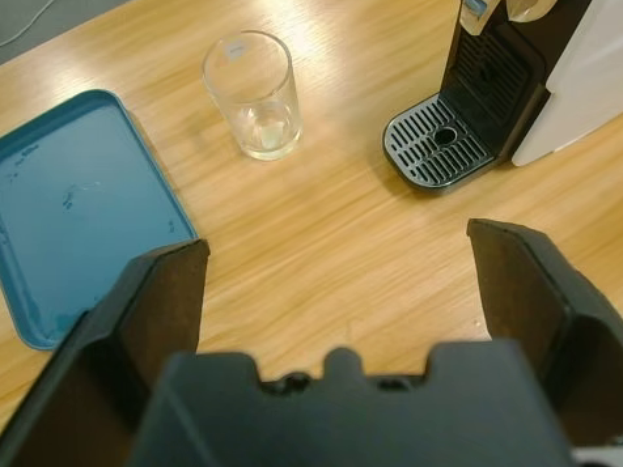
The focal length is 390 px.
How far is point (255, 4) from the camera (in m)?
0.44
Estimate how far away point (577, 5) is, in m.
0.20
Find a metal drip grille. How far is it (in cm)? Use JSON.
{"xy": [427, 143], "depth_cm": 34.3}
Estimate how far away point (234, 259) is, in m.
0.35
